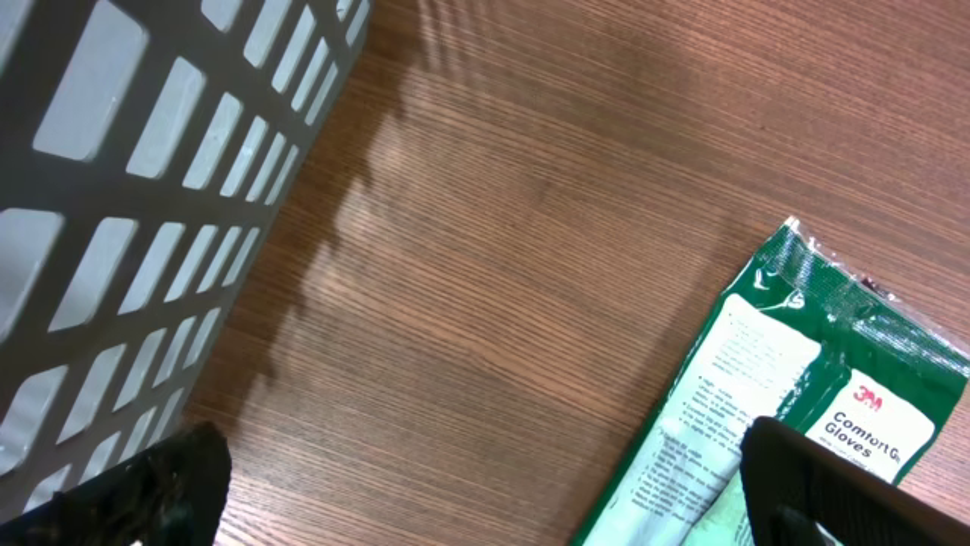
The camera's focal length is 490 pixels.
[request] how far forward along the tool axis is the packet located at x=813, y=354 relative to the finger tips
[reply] Around 13.2 centimetres.
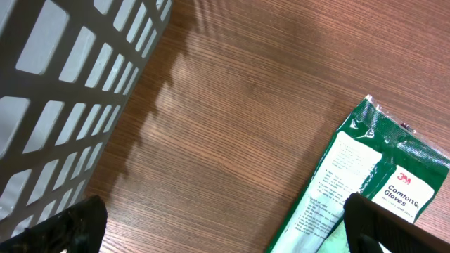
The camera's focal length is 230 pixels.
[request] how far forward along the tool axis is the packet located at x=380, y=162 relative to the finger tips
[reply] Around 13.3 centimetres.
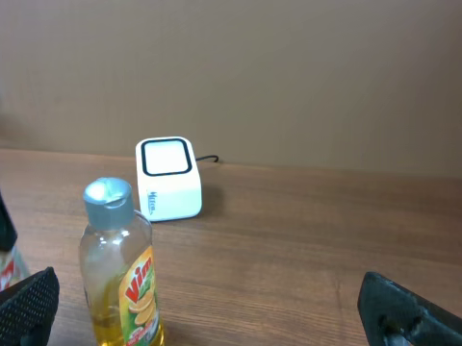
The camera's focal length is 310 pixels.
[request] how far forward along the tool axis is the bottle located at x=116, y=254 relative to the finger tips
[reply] Around 9.4 centimetres.
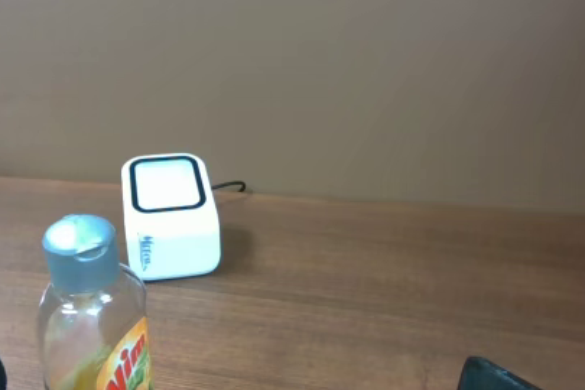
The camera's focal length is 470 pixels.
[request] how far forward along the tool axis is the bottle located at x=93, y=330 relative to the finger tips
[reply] Around 9.4 centimetres.
